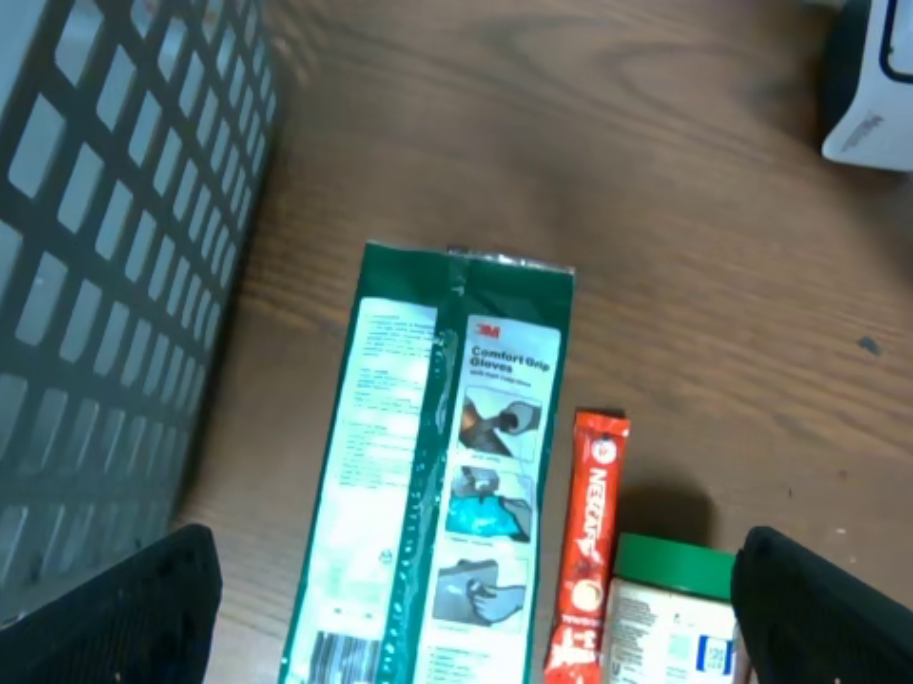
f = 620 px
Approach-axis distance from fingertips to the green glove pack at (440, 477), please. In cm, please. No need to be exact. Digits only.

22

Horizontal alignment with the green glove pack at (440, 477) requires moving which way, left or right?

left

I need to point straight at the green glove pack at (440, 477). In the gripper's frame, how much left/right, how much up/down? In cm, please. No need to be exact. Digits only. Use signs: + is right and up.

[-2, -16]

